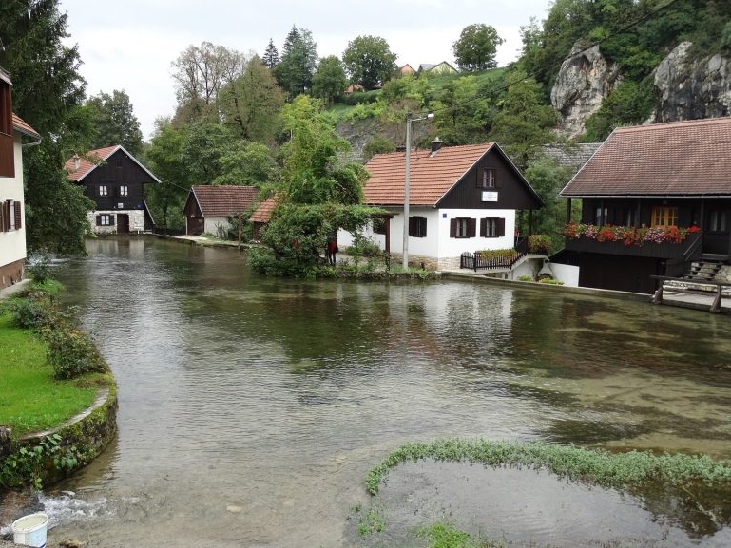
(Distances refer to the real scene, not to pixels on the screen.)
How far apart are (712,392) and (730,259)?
14.0 m

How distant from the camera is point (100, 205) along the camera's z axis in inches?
2334

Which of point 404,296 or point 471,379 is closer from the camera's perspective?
point 471,379

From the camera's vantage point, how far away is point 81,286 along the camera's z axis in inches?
969

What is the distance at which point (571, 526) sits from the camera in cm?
701

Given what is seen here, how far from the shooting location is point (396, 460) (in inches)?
336

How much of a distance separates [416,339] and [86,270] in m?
20.3

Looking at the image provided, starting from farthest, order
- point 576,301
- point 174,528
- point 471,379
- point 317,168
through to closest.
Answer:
point 317,168 → point 576,301 → point 471,379 → point 174,528

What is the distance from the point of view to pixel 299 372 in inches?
508

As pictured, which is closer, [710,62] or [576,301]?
[576,301]

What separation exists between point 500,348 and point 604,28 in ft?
175

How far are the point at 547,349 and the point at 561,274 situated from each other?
682 inches

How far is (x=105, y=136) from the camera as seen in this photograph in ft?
246

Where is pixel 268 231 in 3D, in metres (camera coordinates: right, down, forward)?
(-4.31, -1.90, 29.24)

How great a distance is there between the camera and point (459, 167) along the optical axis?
106ft

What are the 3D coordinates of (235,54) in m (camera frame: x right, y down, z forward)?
(-13.80, -23.25, 69.64)

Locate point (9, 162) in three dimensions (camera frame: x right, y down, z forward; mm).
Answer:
(-9397, -2941, 17055)

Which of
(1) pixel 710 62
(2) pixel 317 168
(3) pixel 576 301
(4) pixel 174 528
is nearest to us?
(4) pixel 174 528

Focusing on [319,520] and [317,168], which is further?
[317,168]

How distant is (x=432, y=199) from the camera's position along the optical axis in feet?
102

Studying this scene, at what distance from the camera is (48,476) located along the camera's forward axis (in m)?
7.57

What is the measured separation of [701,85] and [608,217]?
23855mm

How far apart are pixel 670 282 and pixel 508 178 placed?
10454 millimetres
